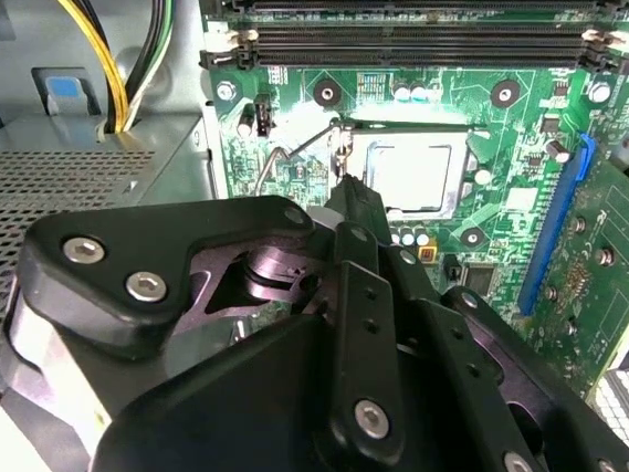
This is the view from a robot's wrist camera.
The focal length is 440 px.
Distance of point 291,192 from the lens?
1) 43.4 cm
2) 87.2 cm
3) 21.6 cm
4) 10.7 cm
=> 3) 21.6 cm
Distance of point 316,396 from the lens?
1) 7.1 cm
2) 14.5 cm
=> 1) 7.1 cm
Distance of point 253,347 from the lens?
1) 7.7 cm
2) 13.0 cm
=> 1) 7.7 cm
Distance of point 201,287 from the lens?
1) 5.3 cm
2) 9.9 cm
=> 2) 9.9 cm
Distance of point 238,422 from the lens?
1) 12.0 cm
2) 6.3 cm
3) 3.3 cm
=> 2) 6.3 cm
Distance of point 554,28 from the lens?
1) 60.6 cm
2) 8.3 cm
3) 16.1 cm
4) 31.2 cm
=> 3) 16.1 cm
